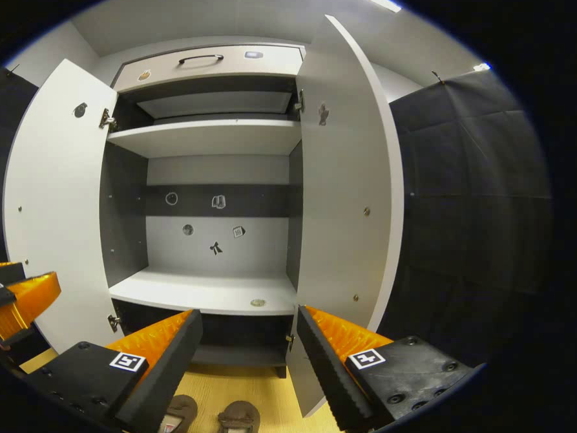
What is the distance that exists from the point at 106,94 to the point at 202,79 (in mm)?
246

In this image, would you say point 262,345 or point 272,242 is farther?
point 272,242

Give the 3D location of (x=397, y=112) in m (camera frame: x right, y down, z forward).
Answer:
(0.714, -0.707, 1.008)

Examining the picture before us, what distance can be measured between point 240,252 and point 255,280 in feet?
0.45

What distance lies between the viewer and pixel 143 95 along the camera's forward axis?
365 millimetres

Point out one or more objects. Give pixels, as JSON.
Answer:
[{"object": "wooden floor", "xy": [257, 388]}]

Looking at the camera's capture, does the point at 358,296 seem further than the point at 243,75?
No

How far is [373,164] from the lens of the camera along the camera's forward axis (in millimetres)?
181

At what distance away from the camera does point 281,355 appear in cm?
44.8

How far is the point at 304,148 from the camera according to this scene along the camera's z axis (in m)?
0.41

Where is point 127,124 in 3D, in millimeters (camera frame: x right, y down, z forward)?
(-430, -304, 394)

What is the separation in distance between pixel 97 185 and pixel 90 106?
0.704ft

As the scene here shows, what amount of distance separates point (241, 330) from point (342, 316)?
47.7 centimetres

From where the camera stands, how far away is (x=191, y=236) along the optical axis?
2.131 feet

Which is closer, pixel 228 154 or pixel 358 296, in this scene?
pixel 358 296

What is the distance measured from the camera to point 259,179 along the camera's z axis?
691mm

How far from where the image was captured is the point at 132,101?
37.0 cm

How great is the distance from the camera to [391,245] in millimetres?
162
